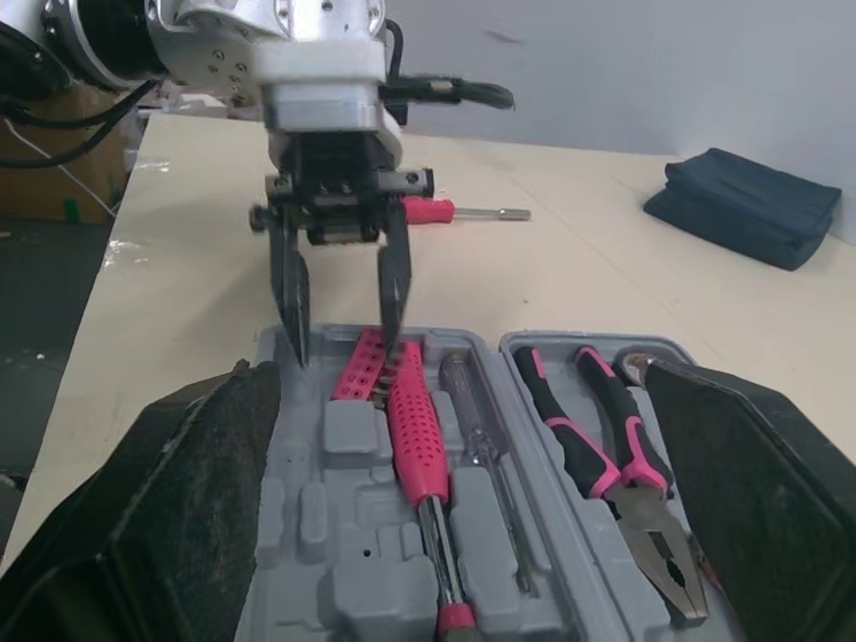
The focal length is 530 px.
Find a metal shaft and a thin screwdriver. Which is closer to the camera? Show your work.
Metal shaft: pixel (435, 528), depth ≈ 19.5 cm
Thin screwdriver: pixel (435, 214), depth ≈ 47.0 cm
Comparison: 19.5 < 47.0
Closer to the camera: metal shaft
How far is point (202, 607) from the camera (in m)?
0.063
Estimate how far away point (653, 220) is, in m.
0.604
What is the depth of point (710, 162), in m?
0.677
